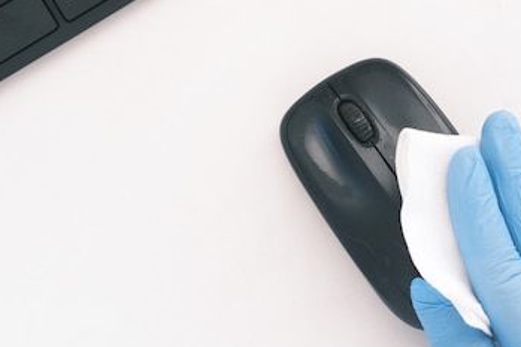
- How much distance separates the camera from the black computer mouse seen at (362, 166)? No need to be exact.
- In camera coordinates, the black computer mouse seen at (362, 166) has a depth of 18 inches.
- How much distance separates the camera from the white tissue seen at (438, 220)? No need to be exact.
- In camera coordinates, the white tissue seen at (438, 220) has a depth of 17 inches.
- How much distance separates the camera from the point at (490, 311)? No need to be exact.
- In camera coordinates, the point at (490, 311) has a depth of 18 inches.
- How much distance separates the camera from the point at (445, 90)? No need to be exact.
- In camera coordinates, the point at (445, 90) has a depth of 19 inches.
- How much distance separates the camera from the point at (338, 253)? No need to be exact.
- In camera coordinates, the point at (338, 253) has a depth of 18 inches.
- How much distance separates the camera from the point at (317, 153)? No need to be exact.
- In camera coordinates, the point at (317, 153) has a depth of 18 inches.
